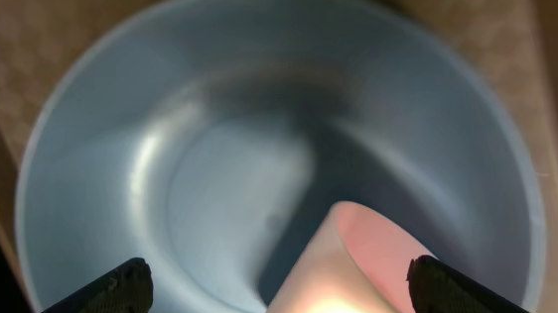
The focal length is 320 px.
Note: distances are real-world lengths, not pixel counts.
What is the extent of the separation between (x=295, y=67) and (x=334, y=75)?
19 mm

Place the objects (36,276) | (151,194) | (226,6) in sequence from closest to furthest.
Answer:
1. (226,6)
2. (36,276)
3. (151,194)

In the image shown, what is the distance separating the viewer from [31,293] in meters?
0.133

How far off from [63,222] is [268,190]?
0.095 m

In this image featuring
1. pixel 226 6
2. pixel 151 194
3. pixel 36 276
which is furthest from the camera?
pixel 151 194

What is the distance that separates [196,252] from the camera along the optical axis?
6.98 inches

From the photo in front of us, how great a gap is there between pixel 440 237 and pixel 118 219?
0.536ft

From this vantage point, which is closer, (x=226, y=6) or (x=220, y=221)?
(x=226, y=6)

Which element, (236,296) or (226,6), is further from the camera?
(236,296)

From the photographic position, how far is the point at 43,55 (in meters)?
0.168

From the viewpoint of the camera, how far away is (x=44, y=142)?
124mm

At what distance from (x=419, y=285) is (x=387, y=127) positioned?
8.5 centimetres

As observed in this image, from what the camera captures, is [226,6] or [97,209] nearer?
[226,6]

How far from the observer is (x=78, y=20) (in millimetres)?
163

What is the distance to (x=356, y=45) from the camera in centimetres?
15.1

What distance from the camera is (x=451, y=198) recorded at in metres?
0.159

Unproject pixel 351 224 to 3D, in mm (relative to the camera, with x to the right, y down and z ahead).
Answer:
(37, 35, 164)

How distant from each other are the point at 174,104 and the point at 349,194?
98 millimetres

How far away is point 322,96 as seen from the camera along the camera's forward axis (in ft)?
0.517

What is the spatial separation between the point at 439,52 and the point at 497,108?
38 millimetres

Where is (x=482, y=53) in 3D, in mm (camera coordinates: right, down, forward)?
(93, -47, 148)

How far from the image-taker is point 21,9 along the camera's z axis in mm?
165

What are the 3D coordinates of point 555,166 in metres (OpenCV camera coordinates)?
(0.132, 0.005, 0.153)
